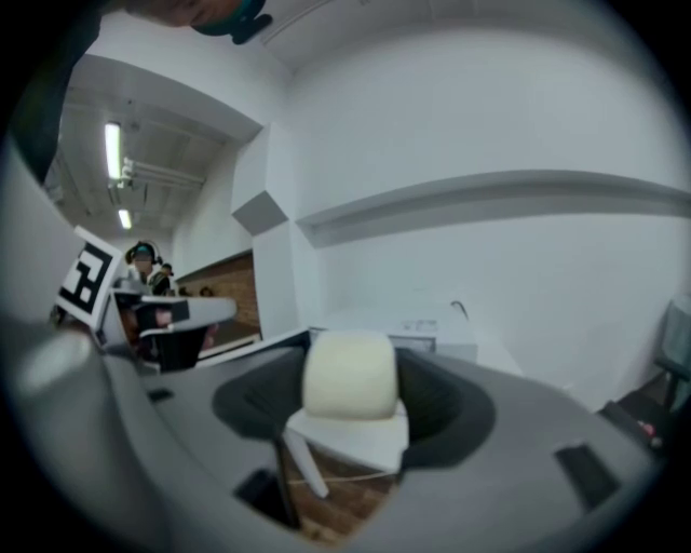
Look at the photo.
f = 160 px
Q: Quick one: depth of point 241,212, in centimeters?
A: Approximately 85.4 cm.
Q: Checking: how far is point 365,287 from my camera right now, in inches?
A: Approximately 33.6 in.
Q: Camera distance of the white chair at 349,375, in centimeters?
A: Approximately 7.6 cm.
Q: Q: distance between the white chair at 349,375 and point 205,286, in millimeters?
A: Approximately 2906 mm.
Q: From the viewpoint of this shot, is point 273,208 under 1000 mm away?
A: Yes.
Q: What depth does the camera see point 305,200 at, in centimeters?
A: Approximately 80.9 cm.
